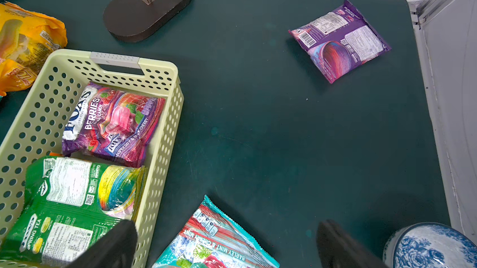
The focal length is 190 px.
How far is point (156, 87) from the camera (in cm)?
34.3
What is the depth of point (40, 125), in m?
0.295
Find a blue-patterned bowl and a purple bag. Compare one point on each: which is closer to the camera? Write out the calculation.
Blue-patterned bowl: at (434, 257), depth ≈ 23.5 cm
Purple bag: at (340, 40), depth ≈ 38.5 cm
Depths: 23.5 < 38.5
Closer: blue-patterned bowl
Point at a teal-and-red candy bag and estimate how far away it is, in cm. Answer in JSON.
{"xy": [214, 262], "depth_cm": 26.1}
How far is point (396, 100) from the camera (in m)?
0.366
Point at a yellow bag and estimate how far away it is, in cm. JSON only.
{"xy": [7, 45], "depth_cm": 34.7}
